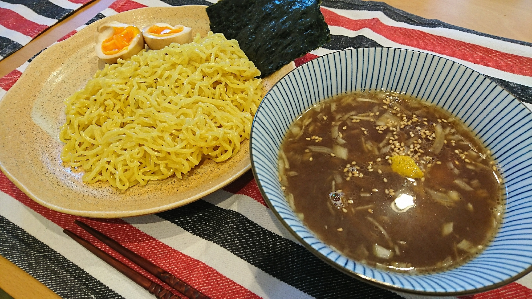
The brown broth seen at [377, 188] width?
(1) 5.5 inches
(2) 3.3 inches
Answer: 1
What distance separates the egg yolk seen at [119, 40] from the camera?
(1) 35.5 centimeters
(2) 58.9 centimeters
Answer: 1
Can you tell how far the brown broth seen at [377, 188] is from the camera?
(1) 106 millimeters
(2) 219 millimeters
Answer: 2
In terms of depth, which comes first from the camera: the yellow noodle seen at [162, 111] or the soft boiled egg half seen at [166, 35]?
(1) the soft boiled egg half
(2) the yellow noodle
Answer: 2
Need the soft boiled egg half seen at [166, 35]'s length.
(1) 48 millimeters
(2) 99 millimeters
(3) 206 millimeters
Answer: 1
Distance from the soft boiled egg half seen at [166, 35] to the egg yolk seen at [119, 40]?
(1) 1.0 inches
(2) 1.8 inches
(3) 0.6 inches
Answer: 2
